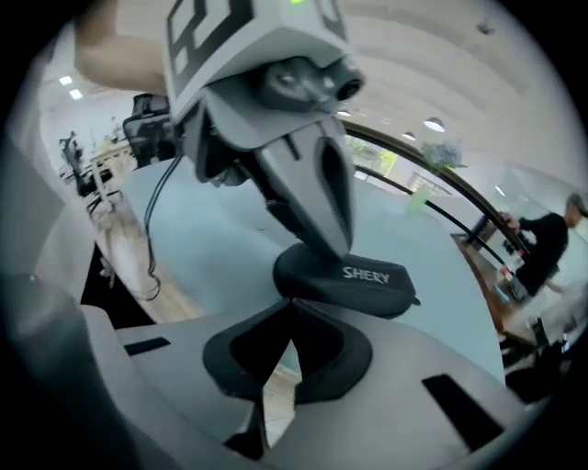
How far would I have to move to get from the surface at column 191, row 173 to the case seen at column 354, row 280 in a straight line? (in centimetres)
approx 45.4 centimetres
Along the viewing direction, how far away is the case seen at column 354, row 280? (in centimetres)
The case seen at column 354, row 280 sits about 10.8 centimetres away.
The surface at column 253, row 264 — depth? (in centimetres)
Its depth is about 15.8 centimetres.
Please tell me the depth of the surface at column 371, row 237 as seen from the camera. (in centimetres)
Estimated at 26.4 centimetres.
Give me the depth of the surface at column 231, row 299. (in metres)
Looks like 0.121 metres.
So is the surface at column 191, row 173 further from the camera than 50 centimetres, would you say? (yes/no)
no
